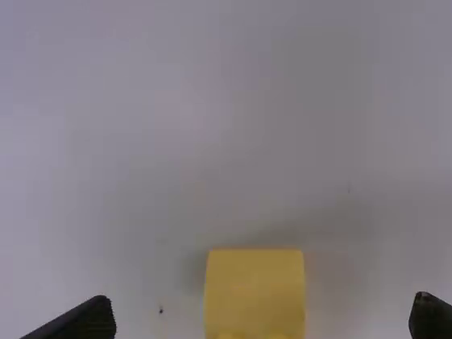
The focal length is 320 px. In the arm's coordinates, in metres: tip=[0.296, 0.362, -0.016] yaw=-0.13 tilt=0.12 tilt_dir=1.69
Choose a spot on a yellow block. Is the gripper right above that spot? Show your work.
Yellow block: pixel (255, 294)
Spot straight below the gripper: (261, 312)
Offset right in the picture ~ -0.002 m
Offset up in the picture ~ 0.008 m
Picture right, in the arm's axes = (cos(yaw), sin(yaw)) = (cos(-0.13), sin(-0.13)) = (0.992, -0.130)
Picture up, in the arm's axes = (-sin(yaw), cos(yaw)) = (0.130, 0.992)
Move = offset right * picture right + offset up * picture up = -0.002 * (0.992, -0.130) + 0.008 * (0.130, 0.992) = (-0.001, 0.008) m
Target = tip + move = (0.296, 0.362) + (-0.001, 0.008) = (0.295, 0.370) m
Distance to move = sqrt((-0.001)**2 + 0.008**2) = 0.008 m
Lined up (within 0.02 m)? 0.008 < 0.02, so yes
